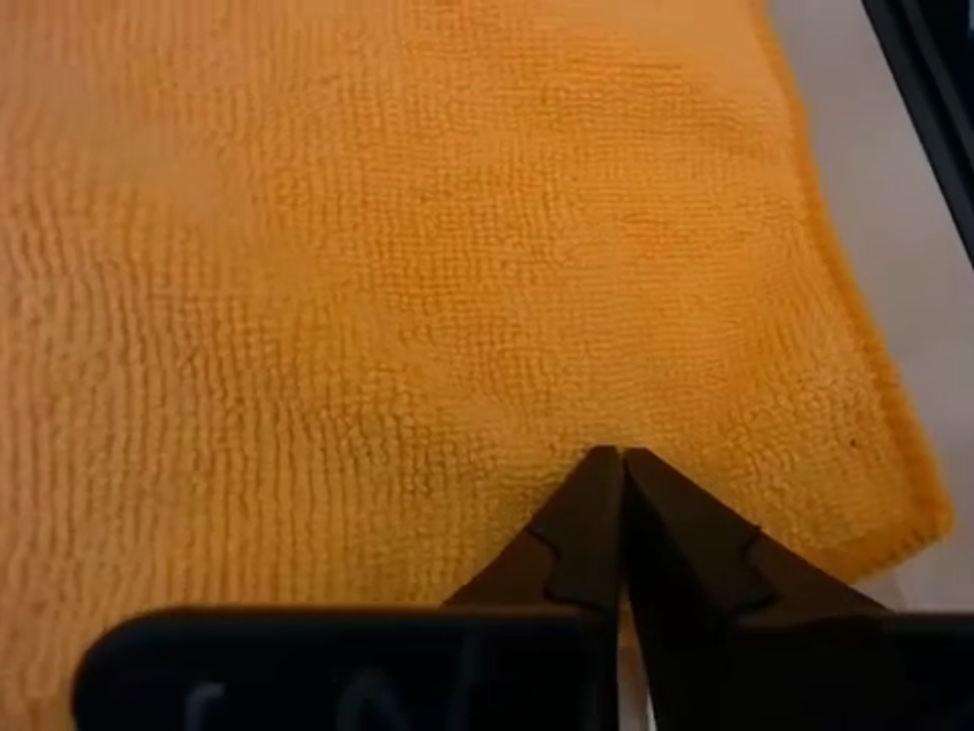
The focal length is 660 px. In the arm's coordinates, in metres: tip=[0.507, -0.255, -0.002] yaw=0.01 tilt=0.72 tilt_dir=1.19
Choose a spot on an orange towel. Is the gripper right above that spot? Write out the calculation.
Orange towel: at (364, 250)
Where the gripper would land: (630, 486)
Offset right in the picture ~ -0.046 m
Offset up in the picture ~ 0.035 m
Picture right, in the arm's axes = (cos(yaw), sin(yaw)) = (cos(0.01), sin(0.01)) = (1.000, 0.010)
Picture up, in the arm's axes = (-sin(yaw), cos(yaw)) = (-0.010, 1.000)
Move = offset right * picture right + offset up * picture up = -0.046 * (1.000, 0.010) + 0.035 * (-0.010, 1.000) = (-0.046, 0.035) m
Goal = tip + move = (0.507, -0.255) + (-0.046, 0.035) = (0.461, -0.220) m
Length of the move = sqrt((-0.046)**2 + 0.035**2) = 0.058 m
Lined up (within 0.02 m)? 0.058 >= 0.02, so no
